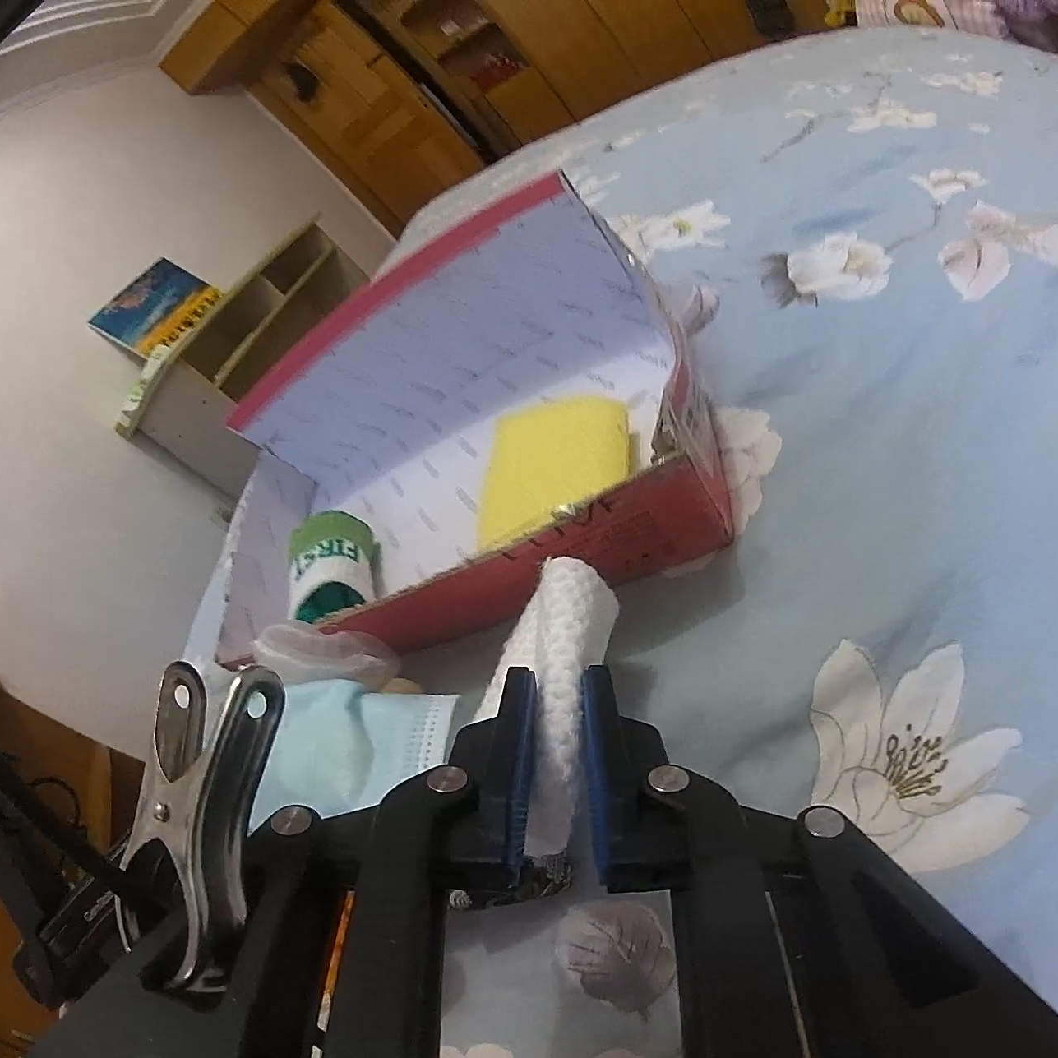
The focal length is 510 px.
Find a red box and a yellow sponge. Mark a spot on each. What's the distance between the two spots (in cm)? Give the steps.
Red box: at (609, 535), depth ≈ 15.5 cm
Yellow sponge: at (552, 459), depth ≈ 19.4 cm
Offset in the image plane ≈ 3.6 cm
Depth offset = 19.4 − 15.5 = 3.9 cm
Straight-line distance = √(offset in the image plane² + depth offset²) = √(3.6² + 3.9²) = 5.3 cm
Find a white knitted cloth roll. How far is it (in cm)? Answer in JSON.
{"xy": [569, 649], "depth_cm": 12.9}
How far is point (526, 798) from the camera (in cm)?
8.2
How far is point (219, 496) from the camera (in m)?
1.392
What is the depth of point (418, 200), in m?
2.599
